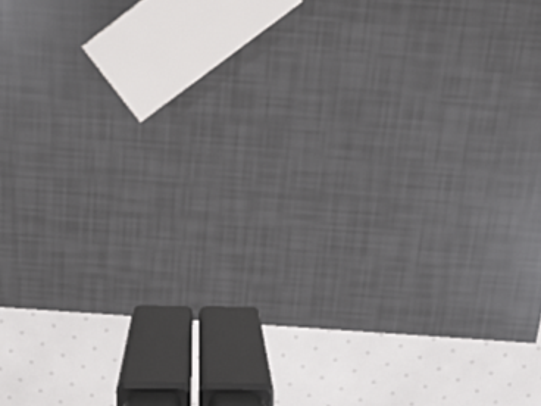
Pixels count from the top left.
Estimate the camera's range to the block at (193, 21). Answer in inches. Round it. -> 14 inches
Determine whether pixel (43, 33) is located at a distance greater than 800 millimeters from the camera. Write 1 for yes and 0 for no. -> 0
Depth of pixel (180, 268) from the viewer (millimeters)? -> 441 millimeters
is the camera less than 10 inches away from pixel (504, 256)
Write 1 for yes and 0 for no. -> 0
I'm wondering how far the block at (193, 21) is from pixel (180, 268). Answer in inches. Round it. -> 6 inches
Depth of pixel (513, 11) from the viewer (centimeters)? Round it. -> 41 centimeters
